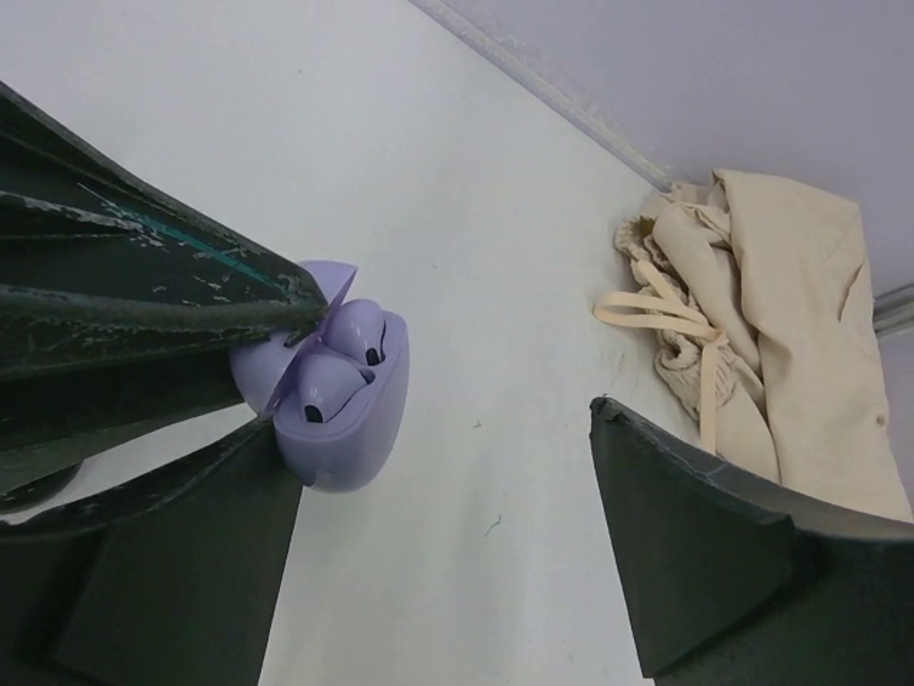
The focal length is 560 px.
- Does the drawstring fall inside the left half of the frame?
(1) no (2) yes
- (1) no
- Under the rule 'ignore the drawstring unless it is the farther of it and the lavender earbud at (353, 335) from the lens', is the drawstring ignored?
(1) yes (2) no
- (2) no
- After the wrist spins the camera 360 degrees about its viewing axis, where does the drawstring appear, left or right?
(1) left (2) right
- (2) right
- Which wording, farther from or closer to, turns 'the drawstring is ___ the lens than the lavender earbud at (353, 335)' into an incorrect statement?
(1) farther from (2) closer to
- (2) closer to
